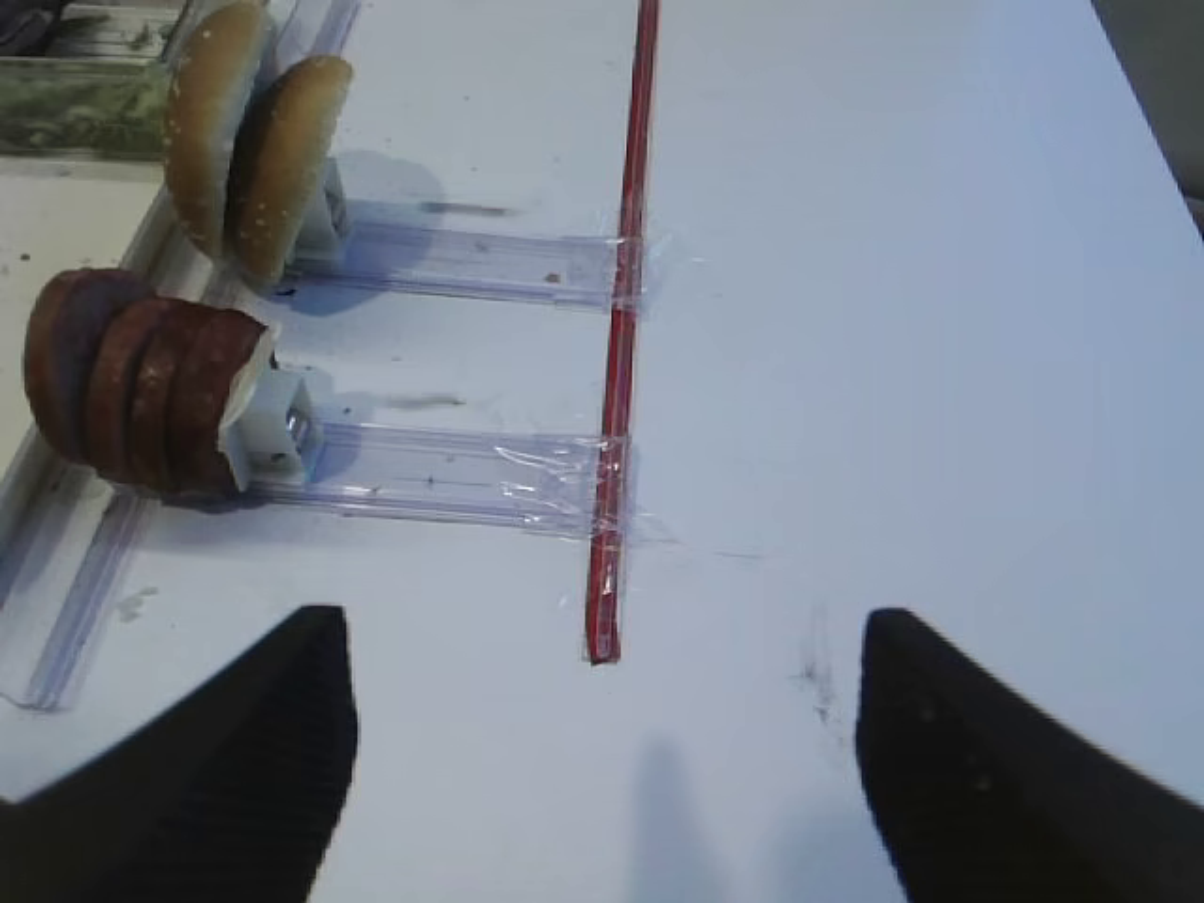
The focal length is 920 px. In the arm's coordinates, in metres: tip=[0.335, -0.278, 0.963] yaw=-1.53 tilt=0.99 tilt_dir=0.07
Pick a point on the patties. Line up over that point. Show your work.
Patties: at (142, 386)
Where the gripper would land: (620, 891)
Gap right in the image ~ -0.144 m
Gap up in the image ~ 0.129 m
Image right, in the arm's axes = (cos(yaw), sin(yaw)) = (cos(-1.53), sin(-1.53)) = (0.041, -0.999)
Image up, in the arm's axes = (-sin(yaw), cos(yaw)) = (0.999, 0.041)
Move = gap right * image right + gap up * image up = -0.144 * (0.041, -0.999) + 0.129 * (0.999, 0.041) = (0.123, 0.149) m
New position = tip + move = (0.335, -0.278) + (0.123, 0.149) = (0.458, -0.129) m
Length of the move = sqrt(0.123**2 + 0.149**2) = 0.193 m
Lined up to begin with (within 0.02 m)? 0.193 >= 0.02, so no
